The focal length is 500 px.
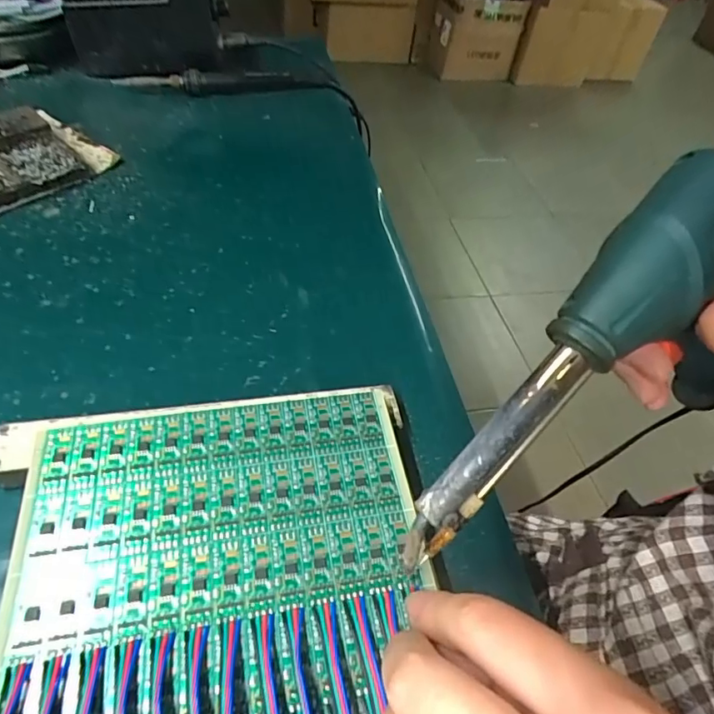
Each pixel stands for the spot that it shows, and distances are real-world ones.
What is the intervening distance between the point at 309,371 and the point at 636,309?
0.187 m

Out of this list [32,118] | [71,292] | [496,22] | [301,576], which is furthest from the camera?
[496,22]

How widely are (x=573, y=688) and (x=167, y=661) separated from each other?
5.45 inches

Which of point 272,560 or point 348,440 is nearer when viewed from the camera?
point 272,560

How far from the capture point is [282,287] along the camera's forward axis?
35.2 centimetres

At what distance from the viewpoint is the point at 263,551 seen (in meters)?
0.210

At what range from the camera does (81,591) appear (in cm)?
19.3

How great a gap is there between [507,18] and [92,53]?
2117 millimetres

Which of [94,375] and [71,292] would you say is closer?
[94,375]

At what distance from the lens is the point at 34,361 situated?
11.65 inches

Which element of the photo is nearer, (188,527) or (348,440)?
(188,527)

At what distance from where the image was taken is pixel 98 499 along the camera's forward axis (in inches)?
8.47

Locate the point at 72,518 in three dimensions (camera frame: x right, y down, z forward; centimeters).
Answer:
(-11.9, 6.8, 20.9)

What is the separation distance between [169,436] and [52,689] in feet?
0.335

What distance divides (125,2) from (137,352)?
0.399 meters

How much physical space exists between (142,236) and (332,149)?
0.206 m

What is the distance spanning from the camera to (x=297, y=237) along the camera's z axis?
386 mm

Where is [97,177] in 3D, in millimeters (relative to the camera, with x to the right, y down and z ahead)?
(-217, -149, 418)

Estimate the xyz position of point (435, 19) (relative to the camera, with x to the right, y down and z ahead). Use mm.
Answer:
(354, -1527, 2270)

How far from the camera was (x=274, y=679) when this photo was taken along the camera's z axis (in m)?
0.181

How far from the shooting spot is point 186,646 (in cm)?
18.5

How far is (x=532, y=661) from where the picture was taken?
0.134 m

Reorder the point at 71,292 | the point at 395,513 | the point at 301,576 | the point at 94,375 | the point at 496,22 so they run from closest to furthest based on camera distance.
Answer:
the point at 301,576 → the point at 395,513 → the point at 94,375 → the point at 71,292 → the point at 496,22
